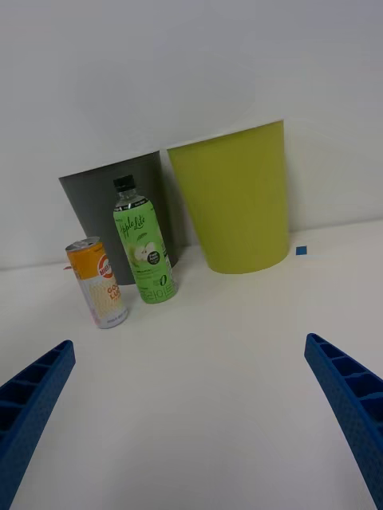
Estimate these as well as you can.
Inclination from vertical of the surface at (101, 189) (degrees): 6
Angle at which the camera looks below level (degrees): 21
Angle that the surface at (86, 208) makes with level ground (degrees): 83
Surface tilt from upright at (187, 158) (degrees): 10
